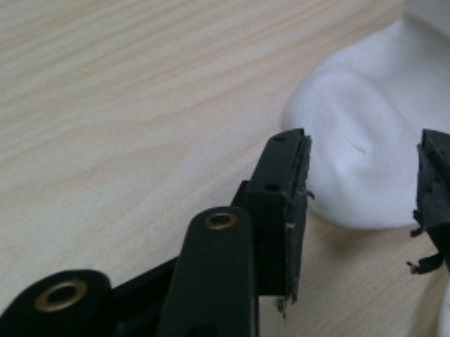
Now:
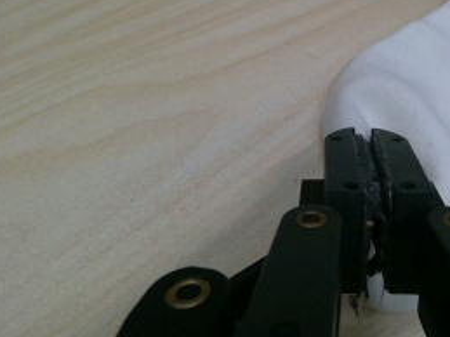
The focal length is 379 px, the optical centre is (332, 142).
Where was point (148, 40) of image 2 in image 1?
[126, 85]
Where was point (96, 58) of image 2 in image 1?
[80, 101]
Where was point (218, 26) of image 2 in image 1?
[187, 71]
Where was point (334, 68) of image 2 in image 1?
[288, 104]
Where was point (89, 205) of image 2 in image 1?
[74, 228]
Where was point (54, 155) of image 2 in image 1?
[43, 186]
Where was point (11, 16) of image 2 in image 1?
[4, 67]
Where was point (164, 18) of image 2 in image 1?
[139, 65]
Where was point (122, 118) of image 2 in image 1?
[103, 153]
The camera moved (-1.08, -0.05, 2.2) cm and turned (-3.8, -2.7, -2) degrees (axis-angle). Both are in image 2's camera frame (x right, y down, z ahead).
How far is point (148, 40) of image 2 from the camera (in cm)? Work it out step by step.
Match in image 1: (126, 85)
Lens distortion: small
Without the rotation = (126, 85) rotated by (3.8, 2.7, 2) degrees = (149, 54)
Disparity in y = 54 − 40 = 14 px
Pixels from centre = 54 − 142 = -88 px
Depth = (focal length × move down − pixels from centre × move ahead) ÷ disparity = (379 × (-0.05) − (-88) × 2.2) ÷ 14 = (-18.95 − (-193.6)) ÷ 14 = 174.65 ÷ 14 = 12.5 cm
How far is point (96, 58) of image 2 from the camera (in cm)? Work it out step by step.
Match in image 1: (80, 101)
Lens distortion: small
Without the rotation = (80, 101) rotated by (3.8, 2.7, 2) degrees = (105, 69)
Disparity in y = 69 − 58 = 11 px
Pixels from centre = 69 − 142 = -73 px
Depth = (focal length × move down − pixels from centre × move ahead) ÷ disparity = (379 × (-0.05) − (-73) × 2.2) ÷ 11 = (-18.95 − (-160.6)) ÷ 11 = 141.65 ÷ 11 = 12.9 cm
